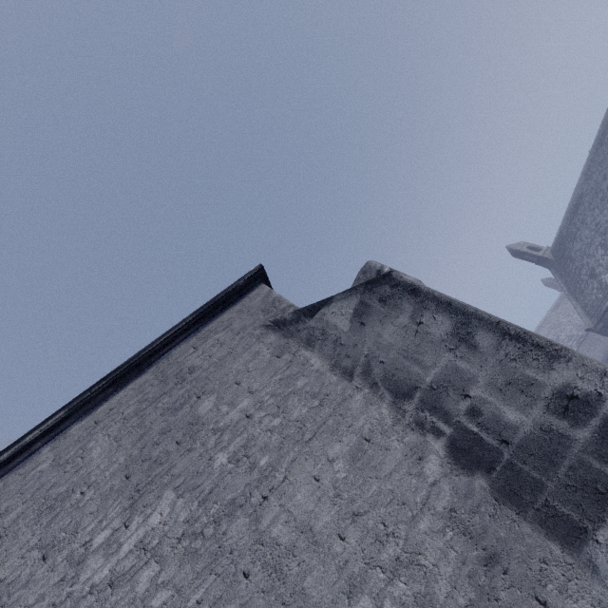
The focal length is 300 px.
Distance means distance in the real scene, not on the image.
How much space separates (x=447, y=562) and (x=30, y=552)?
13.9 ft

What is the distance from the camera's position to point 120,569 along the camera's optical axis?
117 inches

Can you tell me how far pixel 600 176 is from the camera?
24266mm

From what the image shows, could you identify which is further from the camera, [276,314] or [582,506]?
[276,314]

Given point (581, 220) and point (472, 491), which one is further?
point (581, 220)

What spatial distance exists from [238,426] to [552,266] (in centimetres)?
3933

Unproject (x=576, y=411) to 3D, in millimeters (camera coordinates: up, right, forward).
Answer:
(-839, 2118, 2365)

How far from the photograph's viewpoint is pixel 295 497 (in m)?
3.03

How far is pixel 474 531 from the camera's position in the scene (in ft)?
8.32

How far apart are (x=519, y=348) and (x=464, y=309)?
21.8 inches

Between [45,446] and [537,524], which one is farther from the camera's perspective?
[45,446]

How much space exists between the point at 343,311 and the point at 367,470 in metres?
1.78

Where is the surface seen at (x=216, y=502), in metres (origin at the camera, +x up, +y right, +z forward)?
(-2.07, -0.92, 3.17)

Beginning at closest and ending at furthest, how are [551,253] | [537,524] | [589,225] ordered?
[537,524] → [589,225] → [551,253]

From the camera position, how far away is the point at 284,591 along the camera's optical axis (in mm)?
2566

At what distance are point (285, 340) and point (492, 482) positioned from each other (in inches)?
111

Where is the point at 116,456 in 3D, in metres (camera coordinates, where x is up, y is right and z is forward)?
(-1.92, -2.36, 3.82)

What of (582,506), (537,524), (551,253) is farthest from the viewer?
(551,253)

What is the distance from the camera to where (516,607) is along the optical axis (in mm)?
2201

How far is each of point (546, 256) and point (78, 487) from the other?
40603mm

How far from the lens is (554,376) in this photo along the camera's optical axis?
8.09 ft

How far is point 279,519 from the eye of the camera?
2.93 metres

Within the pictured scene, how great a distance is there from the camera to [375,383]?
11.6ft
